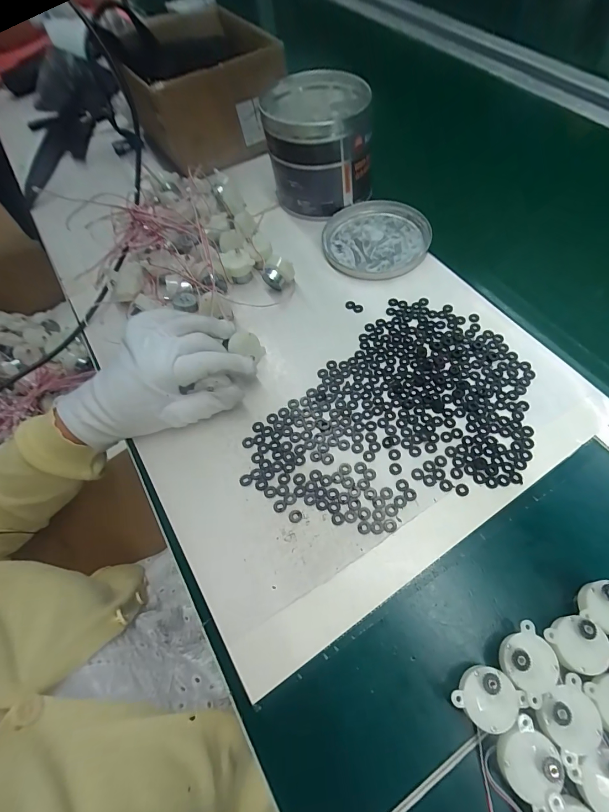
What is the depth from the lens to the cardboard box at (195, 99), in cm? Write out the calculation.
Edge pixels: (168, 12), (221, 170)
Real span across the view ≈ 24.4 cm
Span in the image = sqrt((221 - 168)^2 + (170 - 12)^2) = 167 px
Focal length ≈ 350 px
Distance from the camera = focal length * real span / span in the image = 350 * 24.4 / 167 = 51.1 cm
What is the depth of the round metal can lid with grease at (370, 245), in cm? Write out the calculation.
Edge pixels: (321, 239), (432, 239)
Real span across the view ≈ 13.9 cm
Span in the image = 432 - 321 = 111 px
Distance from the camera = focal length * real span / span in the image = 350 * 13.9 / 111 = 43.8 cm
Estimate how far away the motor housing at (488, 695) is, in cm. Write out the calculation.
Edge pixels: (462, 674), (516, 723)
Real span across the view ≈ 4.5 cm
Span in the image = sqrt((516 - 462)^2 + (723 - 674)^2) = 73 px
Distance from the camera = focal length * real span / span in the image = 350 * 4.5 / 73 = 21.6 cm
